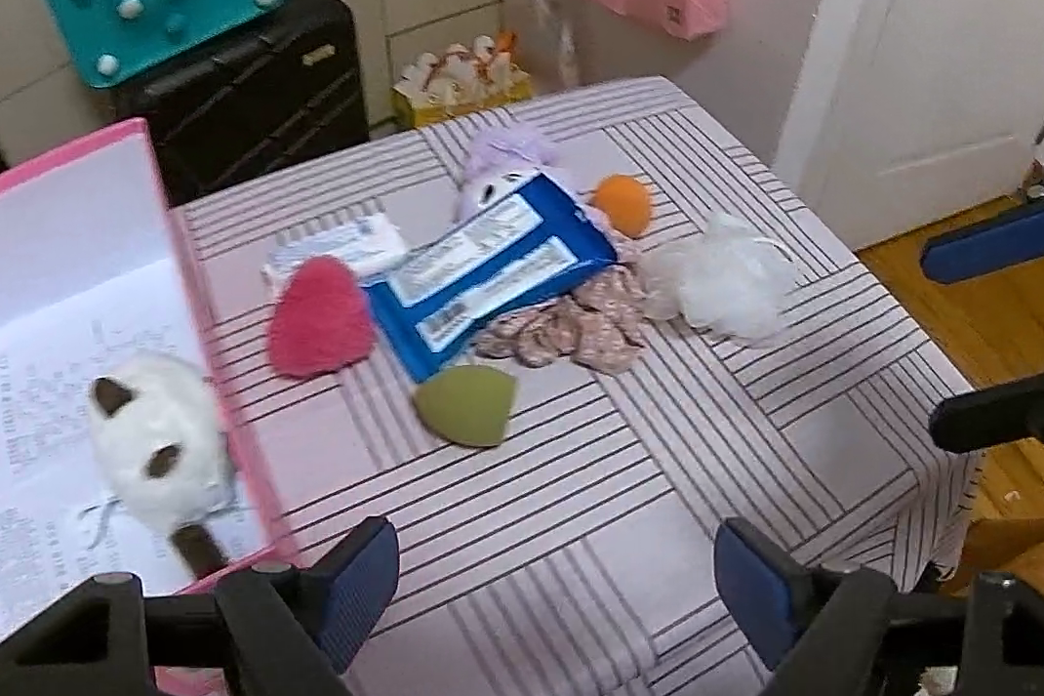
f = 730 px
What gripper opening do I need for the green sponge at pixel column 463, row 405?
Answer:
Close to 5.0 cm.
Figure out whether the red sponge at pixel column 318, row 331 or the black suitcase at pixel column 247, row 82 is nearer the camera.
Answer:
The closer one is the red sponge.
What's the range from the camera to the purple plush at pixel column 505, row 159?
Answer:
Estimated at 43.8 cm.
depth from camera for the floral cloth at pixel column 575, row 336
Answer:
The camera is 38.1 cm from the floral cloth at pixel column 575, row 336.
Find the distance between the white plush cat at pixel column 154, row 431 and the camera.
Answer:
It's about 27.6 cm away.
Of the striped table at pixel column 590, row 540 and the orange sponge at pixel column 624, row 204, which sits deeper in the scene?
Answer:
The orange sponge is further away.
